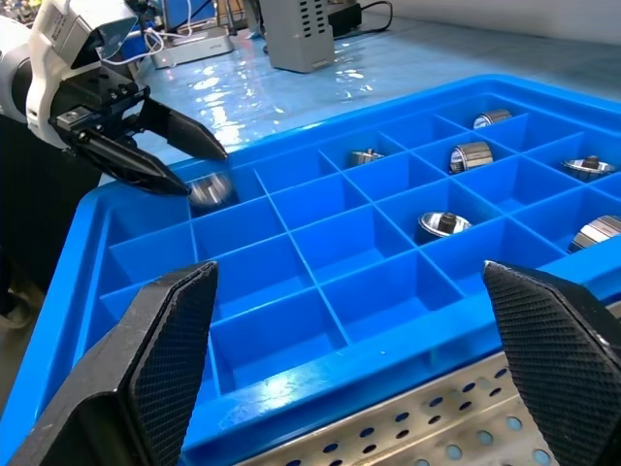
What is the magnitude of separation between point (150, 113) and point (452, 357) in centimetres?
26.2

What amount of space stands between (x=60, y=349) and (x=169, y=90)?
684 mm

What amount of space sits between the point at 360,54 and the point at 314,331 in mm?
645

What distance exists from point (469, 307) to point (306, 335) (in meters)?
0.087

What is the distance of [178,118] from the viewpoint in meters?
0.282

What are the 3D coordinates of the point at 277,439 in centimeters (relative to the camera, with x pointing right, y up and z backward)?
(-0.9, -6.8, -12.7)

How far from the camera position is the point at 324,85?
0.587 m

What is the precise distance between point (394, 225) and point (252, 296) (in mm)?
91

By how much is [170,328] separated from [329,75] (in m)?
0.629

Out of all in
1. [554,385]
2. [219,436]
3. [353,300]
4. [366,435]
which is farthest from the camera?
[353,300]

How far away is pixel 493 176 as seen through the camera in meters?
0.248

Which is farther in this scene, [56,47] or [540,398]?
[56,47]

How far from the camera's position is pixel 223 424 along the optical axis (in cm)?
11.4

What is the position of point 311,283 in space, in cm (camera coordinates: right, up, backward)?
(0.4, -2.5, -19.6)

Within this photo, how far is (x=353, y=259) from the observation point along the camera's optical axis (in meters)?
0.237

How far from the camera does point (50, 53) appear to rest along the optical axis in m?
0.233

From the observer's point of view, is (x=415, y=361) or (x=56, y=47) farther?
(x=56, y=47)

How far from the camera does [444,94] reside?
1.043ft

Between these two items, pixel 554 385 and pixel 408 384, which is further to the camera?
pixel 408 384

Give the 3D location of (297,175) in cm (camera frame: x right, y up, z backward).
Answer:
(-0.5, 4.7, -30.3)

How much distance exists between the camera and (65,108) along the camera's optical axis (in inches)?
9.44

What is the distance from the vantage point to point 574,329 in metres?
0.069

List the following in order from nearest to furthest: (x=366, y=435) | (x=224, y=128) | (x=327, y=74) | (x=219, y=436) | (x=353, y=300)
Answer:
(x=219, y=436)
(x=366, y=435)
(x=353, y=300)
(x=224, y=128)
(x=327, y=74)
